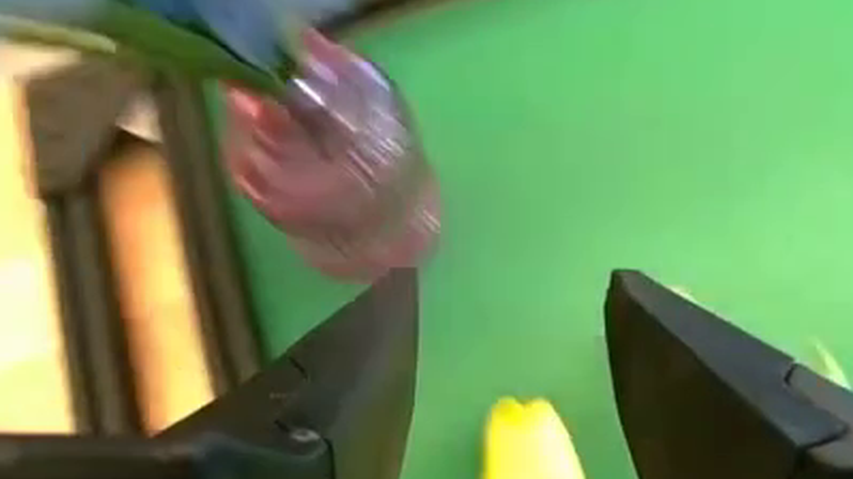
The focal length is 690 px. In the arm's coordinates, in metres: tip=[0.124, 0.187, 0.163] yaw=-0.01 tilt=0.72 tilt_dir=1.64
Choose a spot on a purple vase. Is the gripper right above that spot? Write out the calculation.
Purple vase: at (330, 170)
Where the gripper would land: (489, 389)
Error right in the picture ~ -0.043 m
Error up in the picture ~ 0.051 m
Picture right, in the arm's axes = (cos(yaw), sin(yaw)) = (cos(-0.01), sin(-0.01)) = (1.000, -0.010)
Picture up, in the arm's axes = (-sin(yaw), cos(yaw)) = (0.010, 1.000)
Move = error right * picture right + error up * picture up = -0.043 * (1.000, -0.010) + 0.051 * (0.010, 1.000) = (-0.042, 0.051) m
Target = tip + move = (0.124, 0.187) + (-0.042, 0.051) = (0.082, 0.238) m
Length of the move = sqrt((-0.042)**2 + 0.051**2) = 0.066 m
Lined up (within 0.02 m)? 0.066 >= 0.02, so no
